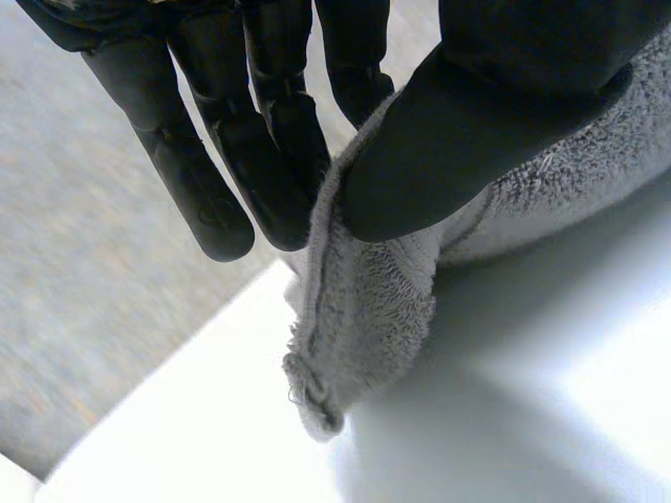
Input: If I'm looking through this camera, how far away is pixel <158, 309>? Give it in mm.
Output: 559 millimeters
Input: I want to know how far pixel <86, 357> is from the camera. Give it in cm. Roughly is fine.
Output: 53 centimeters
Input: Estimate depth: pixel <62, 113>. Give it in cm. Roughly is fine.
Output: 50 centimeters
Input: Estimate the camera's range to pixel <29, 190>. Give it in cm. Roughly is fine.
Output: 50 centimeters
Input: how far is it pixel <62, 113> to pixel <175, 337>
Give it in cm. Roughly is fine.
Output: 32 centimeters
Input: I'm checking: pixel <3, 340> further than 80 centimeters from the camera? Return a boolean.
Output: false
